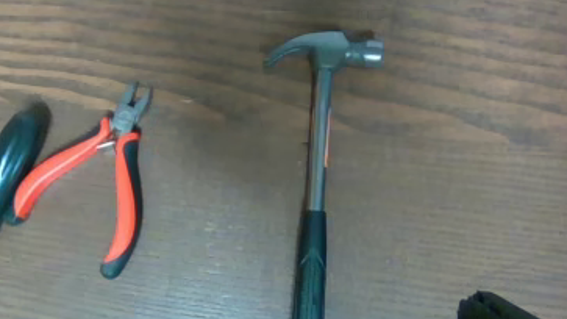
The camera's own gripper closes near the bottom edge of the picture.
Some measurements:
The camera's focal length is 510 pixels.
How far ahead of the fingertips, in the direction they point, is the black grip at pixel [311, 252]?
Around 5.7 inches forward.
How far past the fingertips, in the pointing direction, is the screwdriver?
Still 7.4 inches.
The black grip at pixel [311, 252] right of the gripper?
Yes.
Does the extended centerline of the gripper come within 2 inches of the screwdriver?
No.
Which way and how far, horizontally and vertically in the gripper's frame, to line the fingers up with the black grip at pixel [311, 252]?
Shift 2.1 inches right and 4.0 inches down.
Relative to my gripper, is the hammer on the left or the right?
The hammer? right.
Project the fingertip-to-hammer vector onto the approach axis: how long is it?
I'd say 8.3 inches.
